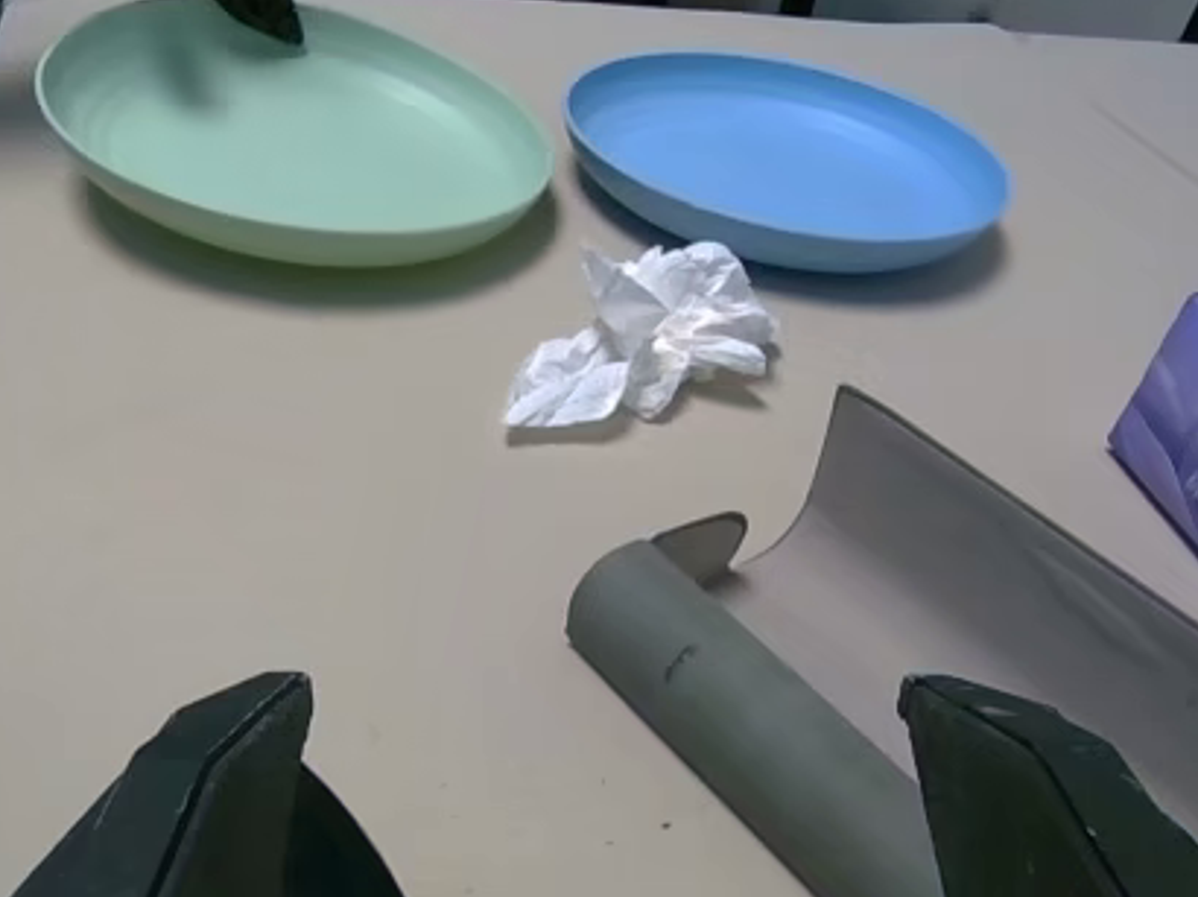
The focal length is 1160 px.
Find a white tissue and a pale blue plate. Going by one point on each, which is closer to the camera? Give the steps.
White tissue: at (679, 319), depth ≈ 36.4 cm
Pale blue plate: at (796, 165), depth ≈ 50.5 cm
Comparison: 36.4 < 50.5
Closer: white tissue
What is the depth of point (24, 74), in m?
0.475
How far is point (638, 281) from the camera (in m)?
0.367
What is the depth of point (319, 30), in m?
0.501
